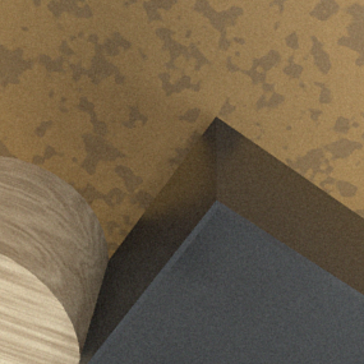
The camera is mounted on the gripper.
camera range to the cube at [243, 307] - 10.2 centimetres.
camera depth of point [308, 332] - 10.3 centimetres.
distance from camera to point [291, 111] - 13.1 centimetres.
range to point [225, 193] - 10.0 centimetres.
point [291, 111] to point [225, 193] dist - 3.9 centimetres.
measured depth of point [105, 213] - 14.3 centimetres.
